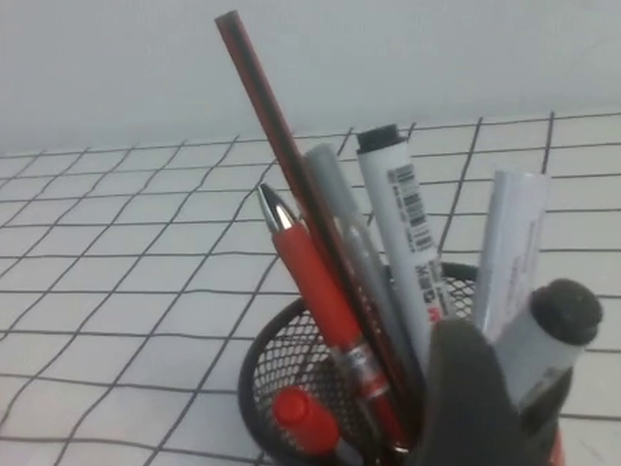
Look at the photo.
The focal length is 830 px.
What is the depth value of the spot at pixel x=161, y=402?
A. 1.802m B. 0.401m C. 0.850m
B
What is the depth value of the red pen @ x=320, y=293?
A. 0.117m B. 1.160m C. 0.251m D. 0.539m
C
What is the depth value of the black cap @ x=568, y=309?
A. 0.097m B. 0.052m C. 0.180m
C
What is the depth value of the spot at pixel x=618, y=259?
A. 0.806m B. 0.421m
B
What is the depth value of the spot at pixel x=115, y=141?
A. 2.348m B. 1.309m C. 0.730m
C
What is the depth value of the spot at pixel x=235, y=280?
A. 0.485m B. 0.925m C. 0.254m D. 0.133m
A
